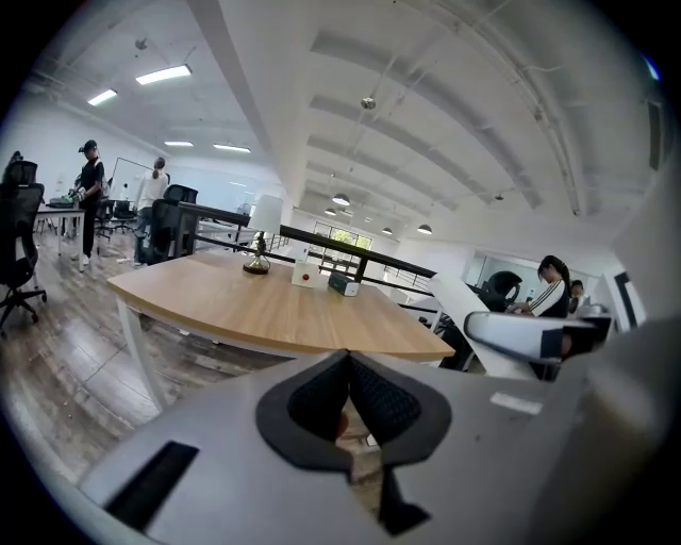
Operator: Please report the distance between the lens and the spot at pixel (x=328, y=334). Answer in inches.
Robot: 17.3 in
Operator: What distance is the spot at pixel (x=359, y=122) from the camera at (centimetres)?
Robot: 274.9 cm
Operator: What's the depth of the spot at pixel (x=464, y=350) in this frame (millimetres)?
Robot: 825 mm
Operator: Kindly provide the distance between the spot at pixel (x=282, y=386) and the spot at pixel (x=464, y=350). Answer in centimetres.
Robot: 120.2 cm
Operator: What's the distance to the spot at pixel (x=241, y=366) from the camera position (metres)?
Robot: 0.979 m
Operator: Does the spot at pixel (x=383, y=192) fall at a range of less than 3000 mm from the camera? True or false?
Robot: false
